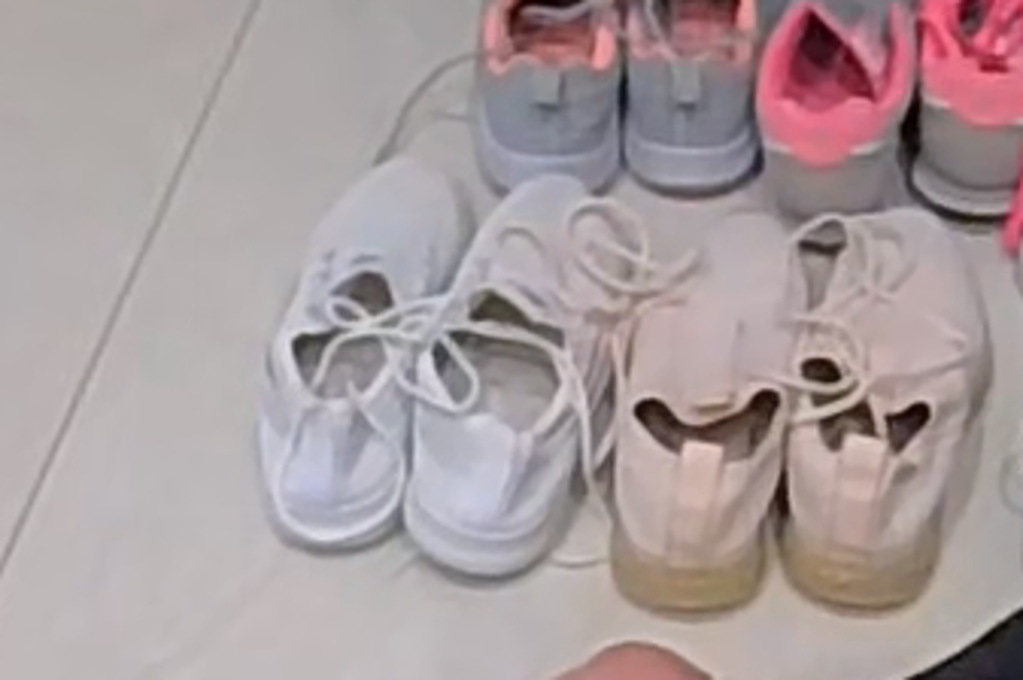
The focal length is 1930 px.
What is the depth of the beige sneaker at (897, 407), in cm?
99.8
